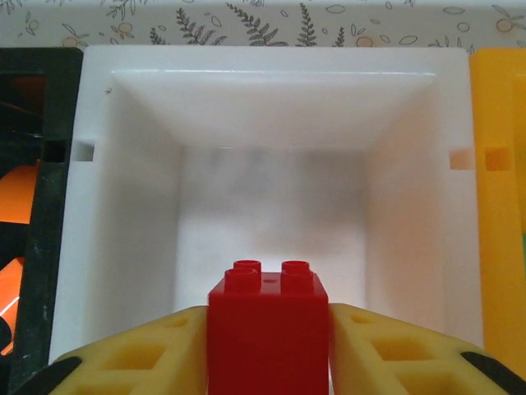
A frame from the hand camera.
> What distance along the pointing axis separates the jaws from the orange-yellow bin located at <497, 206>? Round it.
about 0.01 metres
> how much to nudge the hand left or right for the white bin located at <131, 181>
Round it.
0.05 metres to the left
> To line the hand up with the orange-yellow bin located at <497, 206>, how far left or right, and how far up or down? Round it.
0.06 metres to the right; 0.03 metres up
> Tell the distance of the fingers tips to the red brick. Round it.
about 0.01 metres
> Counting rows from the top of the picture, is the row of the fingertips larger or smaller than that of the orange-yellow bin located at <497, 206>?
larger
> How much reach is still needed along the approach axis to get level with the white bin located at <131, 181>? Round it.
about 0.04 metres
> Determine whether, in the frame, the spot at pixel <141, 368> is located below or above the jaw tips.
below
